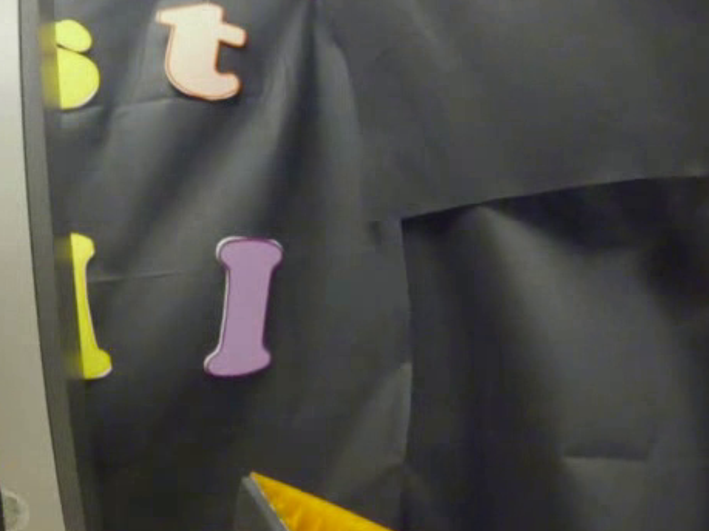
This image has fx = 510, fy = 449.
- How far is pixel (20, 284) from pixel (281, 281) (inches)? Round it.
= 26
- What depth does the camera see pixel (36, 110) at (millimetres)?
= 290
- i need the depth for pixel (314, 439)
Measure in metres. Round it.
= 0.95
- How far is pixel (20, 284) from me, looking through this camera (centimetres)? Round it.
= 28
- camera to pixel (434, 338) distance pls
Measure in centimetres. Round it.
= 94
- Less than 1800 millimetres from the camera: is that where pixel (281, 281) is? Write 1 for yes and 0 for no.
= 1
